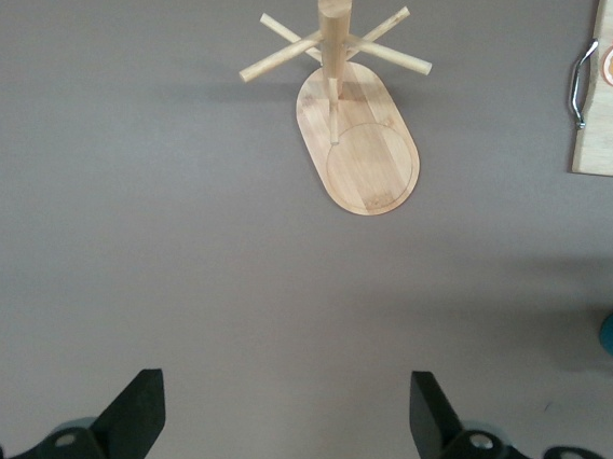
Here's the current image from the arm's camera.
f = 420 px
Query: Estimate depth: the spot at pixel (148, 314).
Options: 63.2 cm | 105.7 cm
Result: 63.2 cm
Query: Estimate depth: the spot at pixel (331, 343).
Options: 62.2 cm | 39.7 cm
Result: 62.2 cm
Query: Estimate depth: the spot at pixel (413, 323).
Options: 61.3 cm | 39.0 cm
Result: 61.3 cm
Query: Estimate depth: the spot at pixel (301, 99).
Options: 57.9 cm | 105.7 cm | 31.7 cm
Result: 57.9 cm
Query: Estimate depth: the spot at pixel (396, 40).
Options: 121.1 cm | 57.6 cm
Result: 57.6 cm
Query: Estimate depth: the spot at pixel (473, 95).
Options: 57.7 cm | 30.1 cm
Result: 57.7 cm
